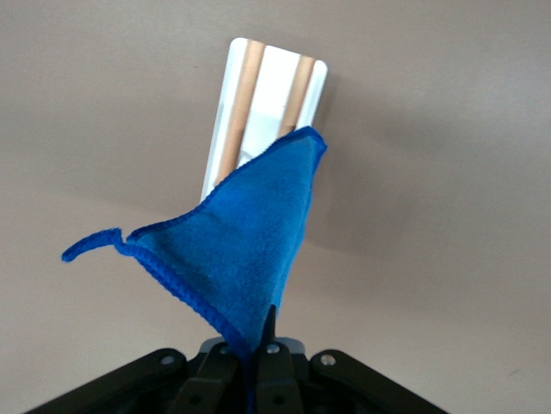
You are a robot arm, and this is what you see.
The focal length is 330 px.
Operator: What is the depth value of the spot at pixel column 176, row 331?
Robot: 52.1cm
Operator: Tell me how far into the scene the towel at column 242, row 250 sits, measured from the camera.
Robot: 19.8cm
Operator: the camera and the rack at column 268, row 95 less than 65cm apart? Reply YES or NO.
Robot: YES
Operator: Between the rack at column 268, row 95 and the spot at pixel column 354, row 126, what's the distance?
Robot: 13.3cm
Operator: Straight-line distance, the spot at pixel column 40, row 320 to the spot at pixel column 176, row 331?
Robot: 21.3cm
